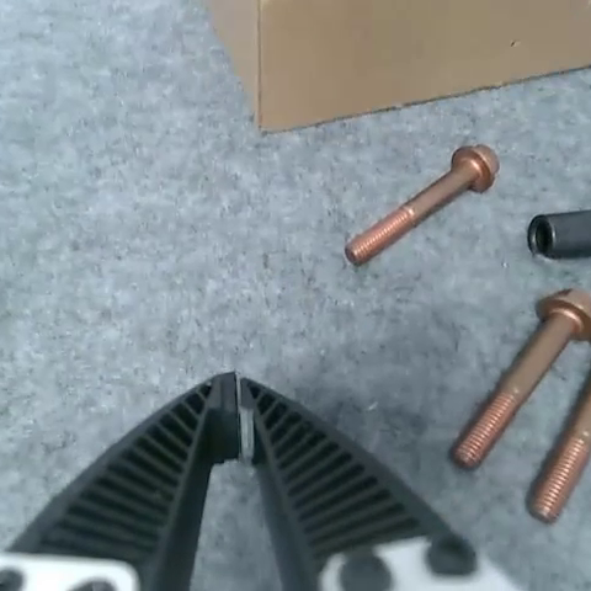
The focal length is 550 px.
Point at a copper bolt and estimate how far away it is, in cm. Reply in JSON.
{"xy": [474, 163], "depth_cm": 22.5}
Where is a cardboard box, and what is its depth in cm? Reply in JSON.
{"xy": [315, 60], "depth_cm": 22.4}
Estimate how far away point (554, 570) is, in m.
0.163
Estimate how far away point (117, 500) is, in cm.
9.0
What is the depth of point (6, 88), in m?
0.261
